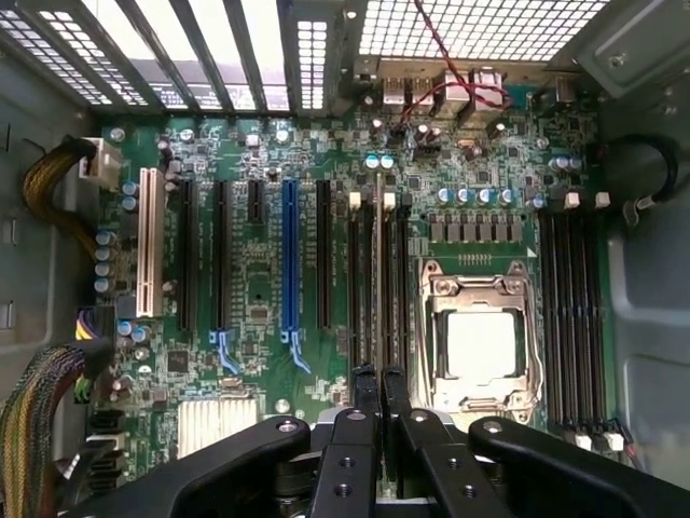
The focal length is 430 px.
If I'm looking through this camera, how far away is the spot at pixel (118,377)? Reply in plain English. Approximately 247 mm.
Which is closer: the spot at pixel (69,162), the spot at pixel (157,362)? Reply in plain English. The spot at pixel (69,162) is closer to the camera.
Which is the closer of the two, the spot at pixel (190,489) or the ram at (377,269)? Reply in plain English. Closer: the spot at pixel (190,489)
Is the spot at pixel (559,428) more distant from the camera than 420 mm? No
